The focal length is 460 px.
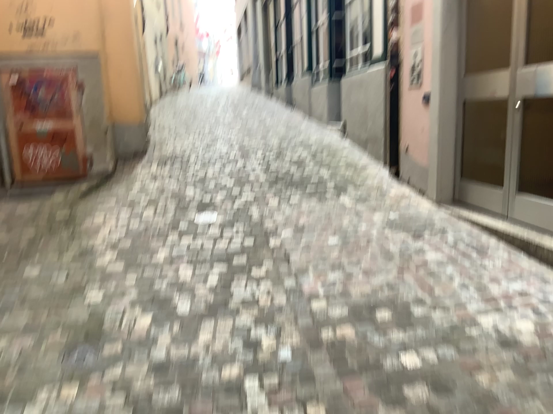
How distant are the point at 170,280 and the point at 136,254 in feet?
1.70

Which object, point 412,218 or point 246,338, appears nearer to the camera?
point 246,338

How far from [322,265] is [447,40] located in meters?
2.26

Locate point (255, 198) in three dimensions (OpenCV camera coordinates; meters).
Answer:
(-0.17, -0.09, 4.50)

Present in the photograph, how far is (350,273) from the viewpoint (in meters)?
2.92

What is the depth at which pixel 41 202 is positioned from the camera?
14.8 feet

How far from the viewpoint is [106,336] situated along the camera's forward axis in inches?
90.1

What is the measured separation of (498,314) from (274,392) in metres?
1.26

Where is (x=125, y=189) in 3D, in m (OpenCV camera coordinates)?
(-1.55, -0.18, 4.88)

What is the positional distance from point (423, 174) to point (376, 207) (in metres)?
0.60

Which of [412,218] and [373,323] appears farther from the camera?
[412,218]

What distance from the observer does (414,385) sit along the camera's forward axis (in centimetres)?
189

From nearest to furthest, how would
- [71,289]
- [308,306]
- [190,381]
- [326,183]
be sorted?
1. [190,381]
2. [308,306]
3. [71,289]
4. [326,183]

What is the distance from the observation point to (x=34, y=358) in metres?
2.12

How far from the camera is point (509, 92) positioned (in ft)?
10.7

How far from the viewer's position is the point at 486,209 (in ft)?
12.0

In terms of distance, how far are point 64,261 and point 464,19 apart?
3.64 m

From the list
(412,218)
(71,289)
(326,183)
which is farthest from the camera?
(326,183)

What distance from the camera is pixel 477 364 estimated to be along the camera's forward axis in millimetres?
1999

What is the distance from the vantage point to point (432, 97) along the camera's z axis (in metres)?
4.04

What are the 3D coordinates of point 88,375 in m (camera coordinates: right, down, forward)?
(-0.79, 0.73, 2.00)

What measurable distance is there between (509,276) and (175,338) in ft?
6.54

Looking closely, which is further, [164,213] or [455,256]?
[164,213]
